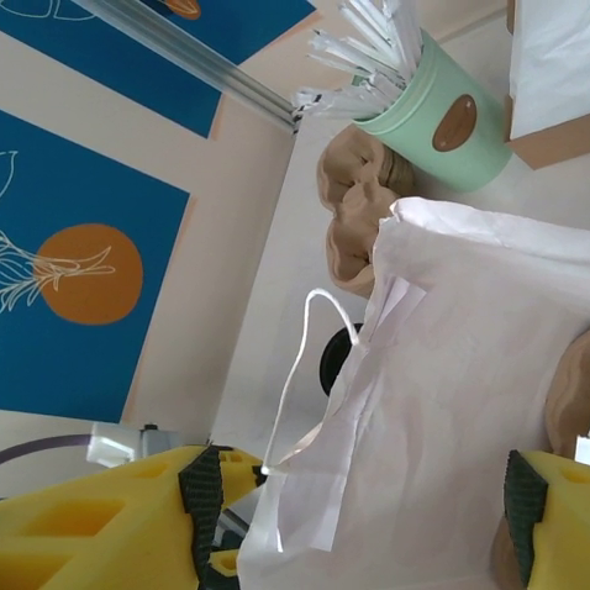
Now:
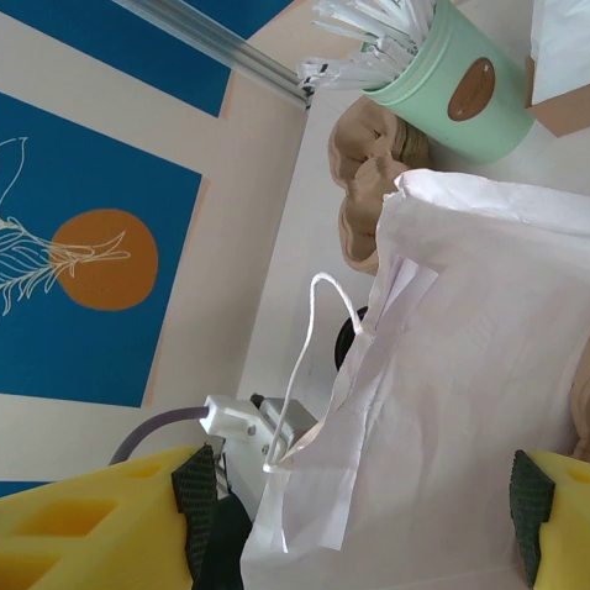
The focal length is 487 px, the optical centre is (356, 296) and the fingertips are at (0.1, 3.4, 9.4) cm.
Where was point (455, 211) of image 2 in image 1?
[444, 235]
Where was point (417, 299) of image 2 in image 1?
[406, 315]
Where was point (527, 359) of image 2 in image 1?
[505, 374]
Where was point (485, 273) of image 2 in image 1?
[468, 292]
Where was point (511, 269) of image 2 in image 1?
[491, 290]
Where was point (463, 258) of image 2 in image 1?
[449, 278]
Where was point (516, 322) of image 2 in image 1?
[495, 339]
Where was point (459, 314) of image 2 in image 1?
[444, 329]
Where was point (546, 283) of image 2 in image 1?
[522, 303]
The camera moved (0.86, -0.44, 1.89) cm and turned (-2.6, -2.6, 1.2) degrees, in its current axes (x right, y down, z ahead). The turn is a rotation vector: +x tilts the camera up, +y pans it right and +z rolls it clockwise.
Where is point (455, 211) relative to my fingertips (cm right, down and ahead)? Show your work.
Same point in image 1: (444, 235)
Lens distortion: small
Without the rotation = (444, 235) rotated by (2.6, 2.6, -1.2) degrees = (466, 210)
Shift in x = 466 − 455 = 11 px
Pixels from centre = 466 − 356 = 110 px
Depth = (focal length × move right − pixels from centre × move ahead) ÷ shift = (487 × 0.86 − 110 × 1.89) ÷ 11 = (418.82 − 207.9) ÷ 11 = 210.92 ÷ 11 = 19.2 cm
Right of the camera = (x − centre x) × depth ÷ focal length = (455 − 356) × 19.2 ÷ 487 = 3.9 cm
Down from the camera = (y − centre y) × depth ÷ focal length = (211 − 296) × 19.2 ÷ 487 = -3.4 cm
From the fingertips = (right, down, depth) − fingertips = (3.9, -3.4, 19.2) − (0.1, 3.4, 9.4) = (3.8, -6.8, 9.8) cm
Between the fingers? no
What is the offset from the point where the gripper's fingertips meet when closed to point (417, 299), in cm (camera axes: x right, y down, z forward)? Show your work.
Same point in image 1: (406, 315)
Lens distortion: small
Without the rotation = (406, 315) rotated by (2.6, 2.6, -1.2) degrees = (429, 292)
Shift in x = 429 − 417 = 12 px
Pixels from centre = 429 − 356 = 73 px
Depth = (focal length × move right − pixels from centre × move ahead) ÷ shift = (487 × 0.86 − 73 × 1.89) ÷ 12 = (418.82 − 137.97) ÷ 12 = 280.85 ÷ 12 = 23.4 cm
Right of the camera = (x − centre x) × depth ÷ focal length = (417 − 356) × 23.4 ÷ 487 = 2.9 cm
Down from the camera = (y − centre y) × depth ÷ focal length = (299 − 296) × 23.4 ÷ 487 = 0.1 cm
From the fingertips = (right, down, depth) − fingertips = (2.9, 0.1, 23.4) − (0.1, 3.4, 9.4) = (2.8, -3.3, 14.0) cm
Between the fingers? no
